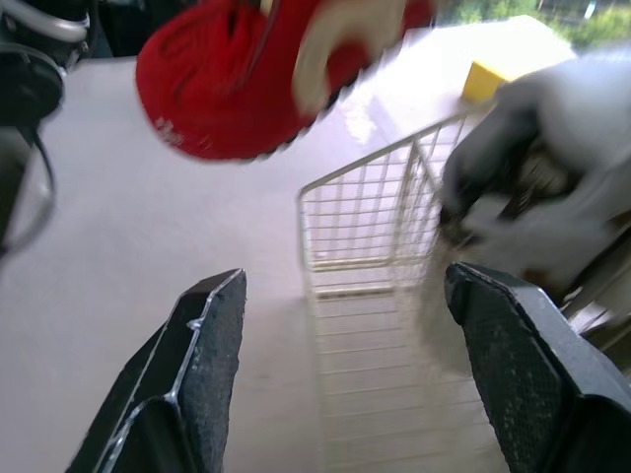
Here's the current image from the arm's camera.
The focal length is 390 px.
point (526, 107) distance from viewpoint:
5.3 in
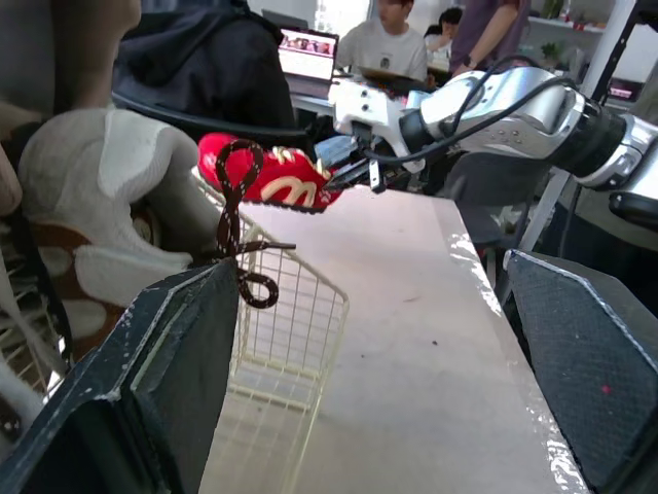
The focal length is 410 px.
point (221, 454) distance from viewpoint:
10.4 in
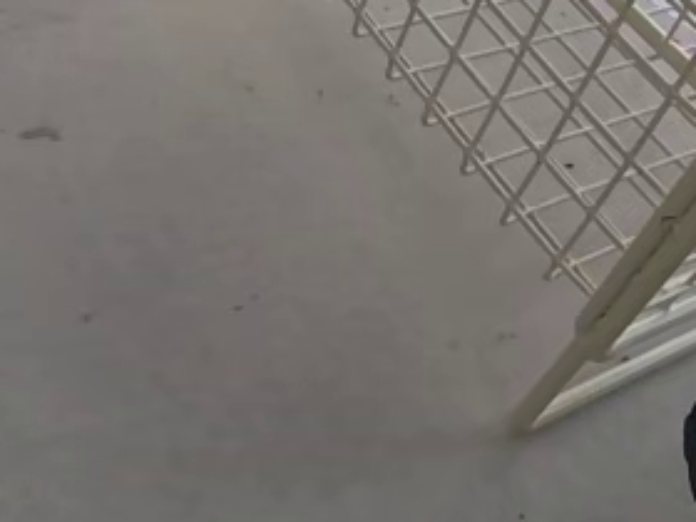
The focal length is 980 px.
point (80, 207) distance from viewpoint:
7.4 in
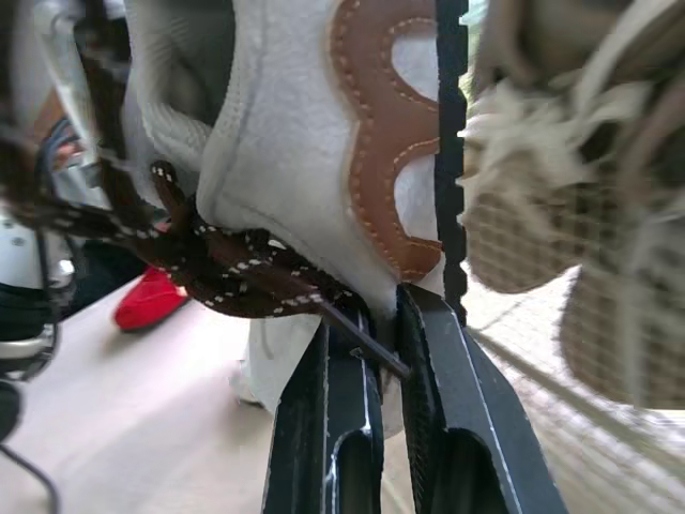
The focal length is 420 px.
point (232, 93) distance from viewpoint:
2.6 in
